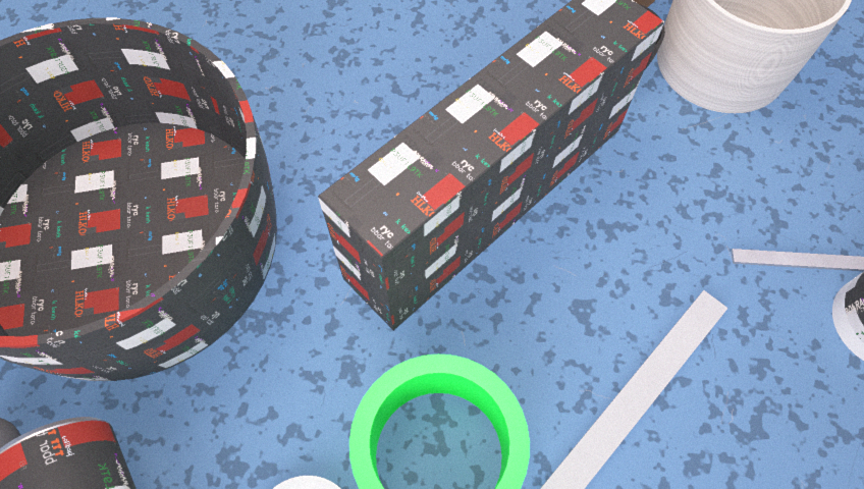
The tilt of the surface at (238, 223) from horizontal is 90°.
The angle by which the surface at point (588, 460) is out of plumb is 90°.
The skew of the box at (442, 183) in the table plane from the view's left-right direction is 44°.
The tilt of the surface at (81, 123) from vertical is 8°.
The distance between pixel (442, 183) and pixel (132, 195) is 25.0 cm.
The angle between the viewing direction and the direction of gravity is 26°.
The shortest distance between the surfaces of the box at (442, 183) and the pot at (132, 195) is 4.3 cm.
